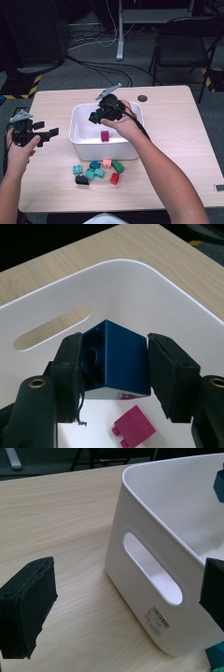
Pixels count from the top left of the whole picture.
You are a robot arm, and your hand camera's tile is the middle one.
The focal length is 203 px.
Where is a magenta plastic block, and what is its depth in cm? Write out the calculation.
Position in the image: (134, 428)
Endpoints: (121, 436), (146, 418)
Size in pixels = sqrt((146 - 121)**2 + (436 - 418)**2) = 31 px
Real size ~ 3.3 cm
Depth = focal length * real size / size in pixels = 203 * 3.3 / 31 = 21.6 cm
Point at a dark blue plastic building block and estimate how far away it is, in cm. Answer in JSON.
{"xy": [119, 359], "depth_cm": 8.9}
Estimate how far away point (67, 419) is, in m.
0.08
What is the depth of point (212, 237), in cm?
142.1
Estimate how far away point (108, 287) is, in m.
0.20
